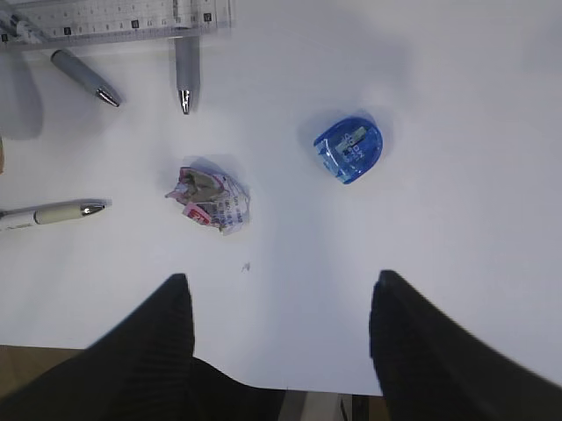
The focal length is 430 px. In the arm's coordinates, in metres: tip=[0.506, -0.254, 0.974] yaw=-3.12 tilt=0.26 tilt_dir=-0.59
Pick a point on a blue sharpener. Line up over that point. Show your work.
Blue sharpener: at (350, 147)
Spot straight below the gripper: (328, 164)
Offset right in the picture ~ 0.013 m
Offset up in the picture ~ 0.011 m
Picture right, in the arm's axes = (cos(yaw), sin(yaw)) = (cos(-3.12), sin(-3.12)) = (-1.000, -0.022)
Picture up, in the arm's axes = (-sin(yaw), cos(yaw)) = (0.022, -1.000)
Move = offset right * picture right + offset up * picture up = 0.013 * (-1.000, -0.022) + 0.011 * (0.022, -1.000) = (-0.013, -0.011) m
Goal = tip + move = (0.506, -0.254) + (-0.013, -0.011) = (0.493, -0.265) m
Distance to move = sqrt((-0.013)**2 + (-0.011)**2) = 0.017 m
Lined up to begin with (within 0.02 m)? 0.017 < 0.02, so yes
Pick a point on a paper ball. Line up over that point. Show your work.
Paper ball: at (209, 198)
Spot straight below the gripper: (328, 164)
Offset right in the picture ~ -0.080 m
Offset up in the picture ~ -0.025 m
Picture right, in the arm's axes = (cos(yaw), sin(yaw)) = (cos(-3.12), sin(-3.12)) = (-1.000, -0.022)
Picture up, in the arm's axes = (-sin(yaw), cos(yaw)) = (0.022, -1.000)
Move = offset right * picture right + offset up * picture up = -0.080 * (-1.000, -0.022) + (-0.025) * (0.022, -1.000) = (0.079, 0.027) m
Goal = tip + move = (0.506, -0.254) + (0.079, 0.027) = (0.585, -0.227) m
Distance to move = sqrt(0.079**2 + 0.027**2) = 0.083 m
Lined up to begin with (within 0.02 m)? 0.083 >= 0.02, so no
